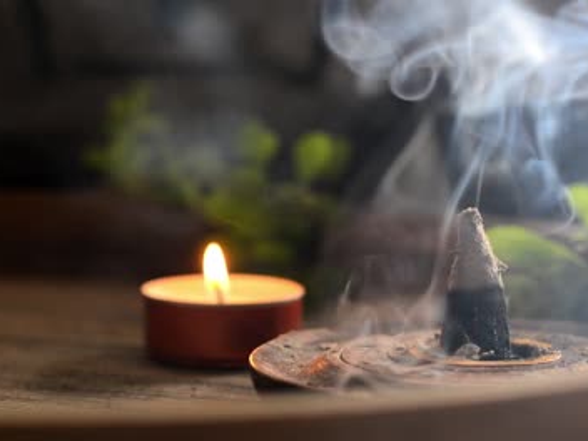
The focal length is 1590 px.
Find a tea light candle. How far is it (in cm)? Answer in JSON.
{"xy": [217, 314], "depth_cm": 36.2}
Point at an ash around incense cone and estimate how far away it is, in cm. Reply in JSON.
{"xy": [475, 294], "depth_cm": 32.0}
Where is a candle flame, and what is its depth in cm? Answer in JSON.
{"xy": [216, 273], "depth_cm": 37.7}
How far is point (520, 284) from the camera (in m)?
0.38
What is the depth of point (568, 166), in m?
0.44
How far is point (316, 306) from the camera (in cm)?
43.0
